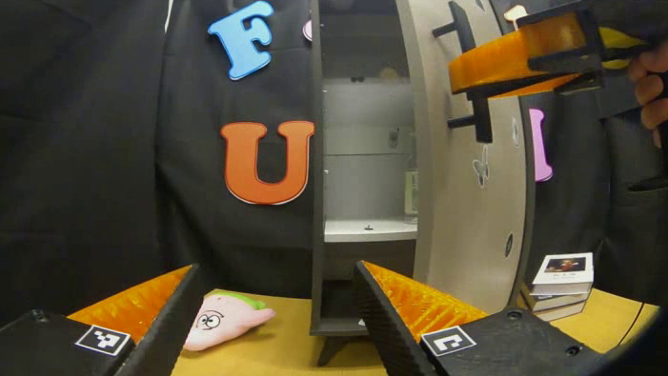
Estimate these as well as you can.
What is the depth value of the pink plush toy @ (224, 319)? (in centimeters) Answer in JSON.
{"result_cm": 55.5}
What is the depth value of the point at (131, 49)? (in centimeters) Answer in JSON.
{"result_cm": 71.2}
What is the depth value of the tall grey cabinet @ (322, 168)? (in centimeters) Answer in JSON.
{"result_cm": 43.2}
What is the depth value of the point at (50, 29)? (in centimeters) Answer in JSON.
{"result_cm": 41.7}
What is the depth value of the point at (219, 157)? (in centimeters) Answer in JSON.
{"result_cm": 90.0}
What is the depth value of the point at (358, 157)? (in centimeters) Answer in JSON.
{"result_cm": 71.4}
